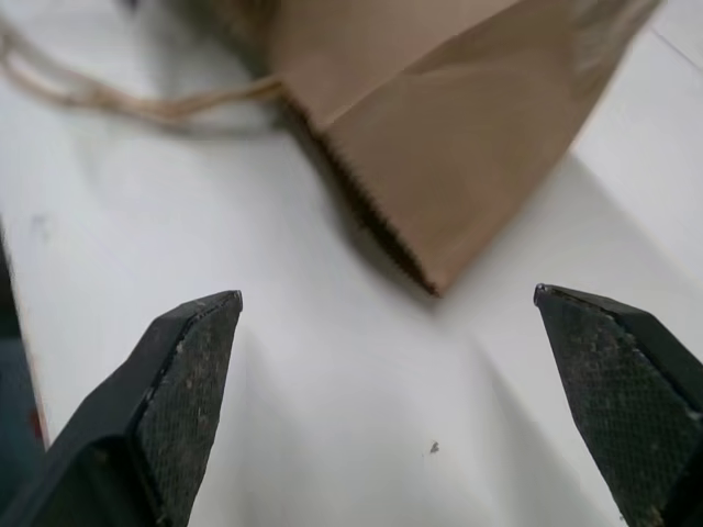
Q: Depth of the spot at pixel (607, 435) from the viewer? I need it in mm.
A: 76 millimetres
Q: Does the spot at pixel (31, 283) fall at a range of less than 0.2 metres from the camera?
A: yes
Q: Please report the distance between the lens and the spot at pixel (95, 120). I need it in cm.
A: 16.6 centimetres
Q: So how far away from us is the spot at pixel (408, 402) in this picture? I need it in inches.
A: 5.3 inches
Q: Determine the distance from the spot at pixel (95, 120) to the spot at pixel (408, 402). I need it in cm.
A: 15.6 centimetres
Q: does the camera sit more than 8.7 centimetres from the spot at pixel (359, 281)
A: yes
